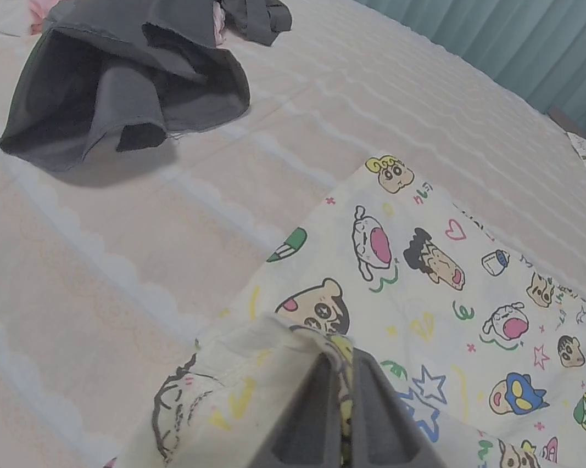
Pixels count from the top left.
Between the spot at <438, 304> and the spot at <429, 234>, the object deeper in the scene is the spot at <429, 234>.
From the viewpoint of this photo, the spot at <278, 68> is 34.4cm away.
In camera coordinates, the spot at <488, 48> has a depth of 97.0cm.
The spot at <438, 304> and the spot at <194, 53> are 31.0cm apart.
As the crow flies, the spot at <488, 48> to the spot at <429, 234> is 139.1cm.
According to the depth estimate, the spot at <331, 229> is 20.7cm from the camera.
